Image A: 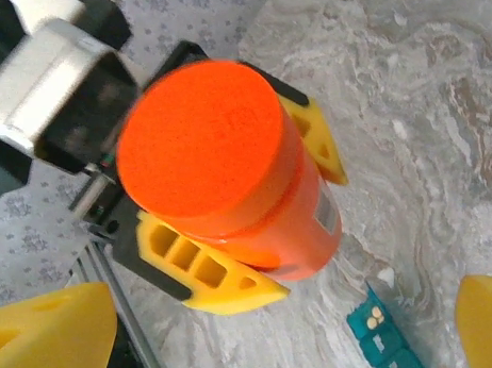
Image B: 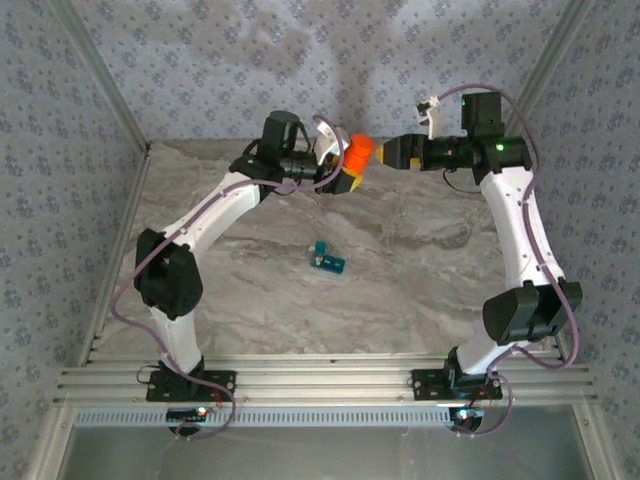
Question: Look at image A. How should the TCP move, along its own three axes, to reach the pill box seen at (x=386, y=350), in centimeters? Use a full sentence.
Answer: The move that takes the tool tip to the pill box seen at (x=386, y=350), in its own frame, is 10.0 cm right, 27.5 cm down and 20.1 cm forward.

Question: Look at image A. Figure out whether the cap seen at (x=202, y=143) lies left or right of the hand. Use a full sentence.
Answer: Compared with the jaws, the cap seen at (x=202, y=143) is off to the left.

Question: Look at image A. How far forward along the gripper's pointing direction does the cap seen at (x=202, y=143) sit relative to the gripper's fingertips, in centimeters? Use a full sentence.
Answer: The remaining forward travel before the fingers are even with the cap seen at (x=202, y=143) is 3.2 cm.

